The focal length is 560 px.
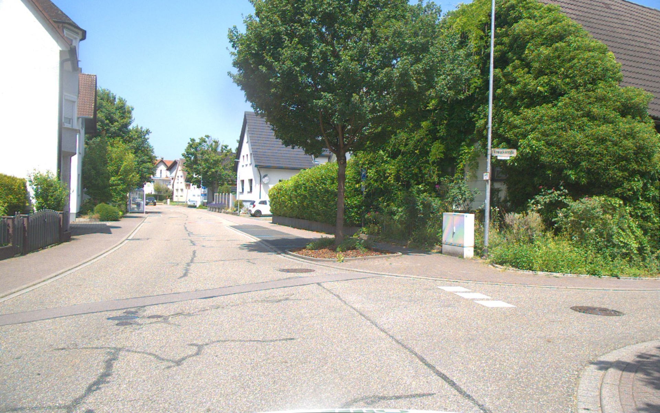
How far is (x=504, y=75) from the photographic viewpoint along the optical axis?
17.3m

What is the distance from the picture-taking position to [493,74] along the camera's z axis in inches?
690

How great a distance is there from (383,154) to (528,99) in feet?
23.8

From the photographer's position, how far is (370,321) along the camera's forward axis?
7.06m

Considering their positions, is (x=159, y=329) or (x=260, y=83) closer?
(x=159, y=329)

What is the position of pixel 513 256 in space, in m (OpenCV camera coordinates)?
(4.32, 1.24, 13.48)

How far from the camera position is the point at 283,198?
3340cm

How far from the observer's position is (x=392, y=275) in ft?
38.4

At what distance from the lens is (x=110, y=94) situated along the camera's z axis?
186 ft

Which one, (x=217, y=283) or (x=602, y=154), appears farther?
(x=602, y=154)

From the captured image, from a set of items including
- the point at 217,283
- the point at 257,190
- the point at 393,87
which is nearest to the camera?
the point at 217,283

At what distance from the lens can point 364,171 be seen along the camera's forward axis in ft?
76.5

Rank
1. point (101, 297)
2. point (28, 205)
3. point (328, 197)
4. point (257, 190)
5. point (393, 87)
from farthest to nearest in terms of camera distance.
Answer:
point (257, 190) > point (328, 197) > point (28, 205) > point (393, 87) > point (101, 297)

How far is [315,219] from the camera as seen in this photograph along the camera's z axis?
29.2 meters

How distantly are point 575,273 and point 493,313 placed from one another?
604 cm

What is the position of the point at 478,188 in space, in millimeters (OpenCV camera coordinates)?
(5082, -515, 19755)

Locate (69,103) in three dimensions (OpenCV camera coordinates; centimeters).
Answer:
(-1118, -400, 2332)

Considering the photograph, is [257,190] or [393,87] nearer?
[393,87]

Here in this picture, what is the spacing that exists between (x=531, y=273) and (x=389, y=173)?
978 cm

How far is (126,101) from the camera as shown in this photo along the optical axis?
183 ft

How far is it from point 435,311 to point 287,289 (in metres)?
2.73

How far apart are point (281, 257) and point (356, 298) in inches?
246

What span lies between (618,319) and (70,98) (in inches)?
879
